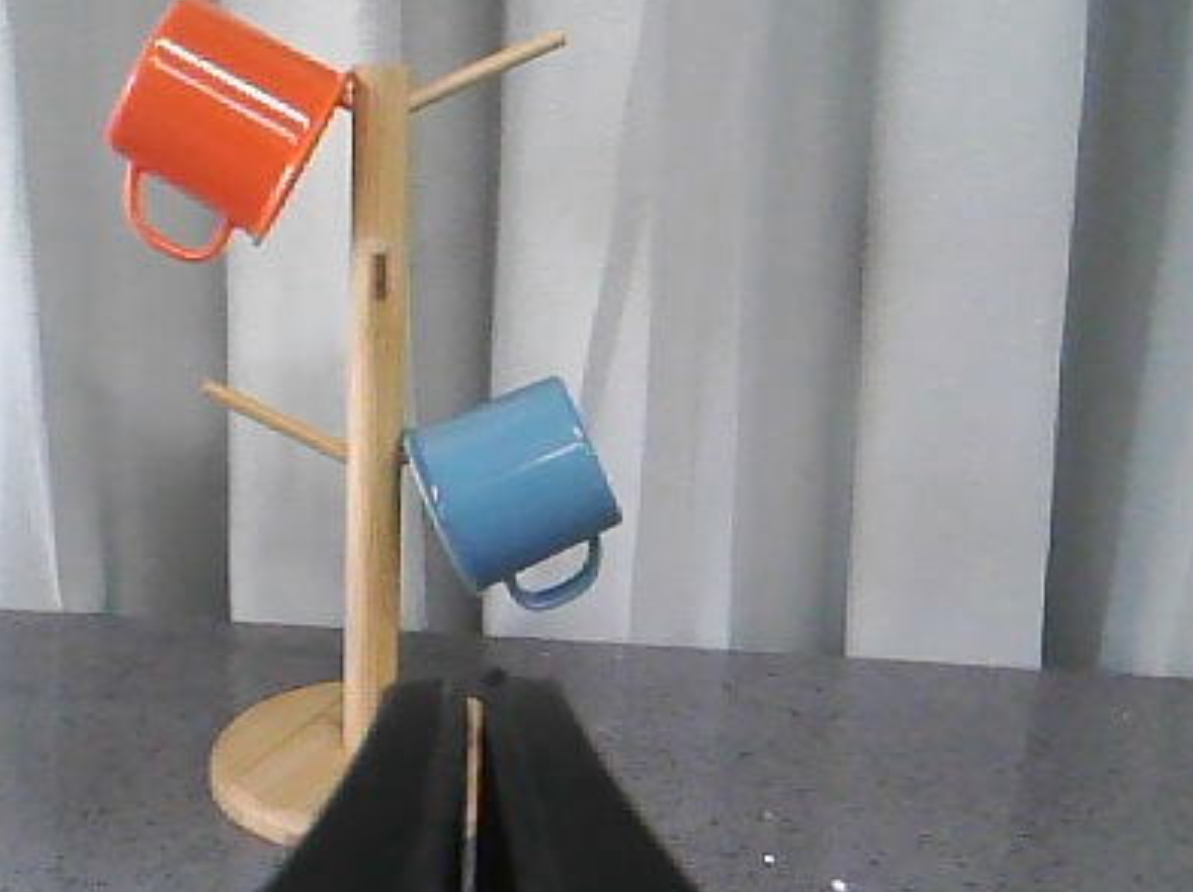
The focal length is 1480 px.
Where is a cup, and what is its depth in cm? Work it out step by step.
Pixel: (508, 474)
Edge pixels: (441, 533), (603, 471)
Size in the image = √((603 − 441)² + (533 − 471)²) = 173 px
Real size ≈ 6.7 cm
Depth = focal length × real size ÷ size in the image = 1480 × 6.7 ÷ 173 = 57.3 cm
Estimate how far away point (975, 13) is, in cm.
65.3
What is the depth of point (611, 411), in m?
0.72
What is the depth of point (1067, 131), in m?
0.66
